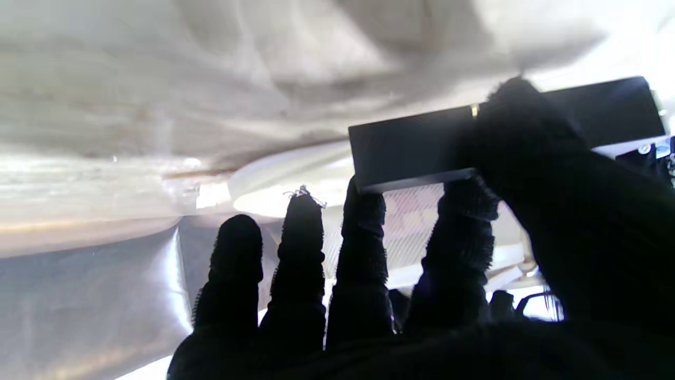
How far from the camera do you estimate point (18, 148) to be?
4.18 inches

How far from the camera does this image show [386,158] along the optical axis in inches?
3.72

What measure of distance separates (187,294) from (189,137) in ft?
1.528

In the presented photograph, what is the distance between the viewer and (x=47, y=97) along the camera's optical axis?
0.074 meters

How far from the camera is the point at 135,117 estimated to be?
0.313 ft

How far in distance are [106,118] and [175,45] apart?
0.168 feet

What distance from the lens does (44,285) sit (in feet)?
1.164

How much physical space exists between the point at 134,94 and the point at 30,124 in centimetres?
4.1

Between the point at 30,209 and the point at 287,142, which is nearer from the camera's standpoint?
the point at 287,142

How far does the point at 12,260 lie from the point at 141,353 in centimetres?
20.0

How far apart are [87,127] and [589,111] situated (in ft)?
0.540

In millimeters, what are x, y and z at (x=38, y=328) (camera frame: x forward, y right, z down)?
(338, -359, 168)

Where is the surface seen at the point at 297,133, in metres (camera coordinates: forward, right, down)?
(0.137, -0.019, -0.026)

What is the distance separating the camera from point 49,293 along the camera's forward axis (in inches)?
14.02

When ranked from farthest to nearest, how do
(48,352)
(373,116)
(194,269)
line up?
(194,269)
(48,352)
(373,116)

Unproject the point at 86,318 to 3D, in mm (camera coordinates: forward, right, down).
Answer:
(377, -334, 172)

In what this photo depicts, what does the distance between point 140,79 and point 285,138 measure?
73 millimetres

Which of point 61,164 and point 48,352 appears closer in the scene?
point 61,164

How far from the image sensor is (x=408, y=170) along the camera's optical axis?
93 millimetres

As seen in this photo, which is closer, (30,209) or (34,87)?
(34,87)

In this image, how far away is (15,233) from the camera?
34.4 centimetres

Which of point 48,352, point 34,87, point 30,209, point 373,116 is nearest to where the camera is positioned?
point 34,87

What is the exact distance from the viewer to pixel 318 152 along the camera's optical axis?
5.92 inches
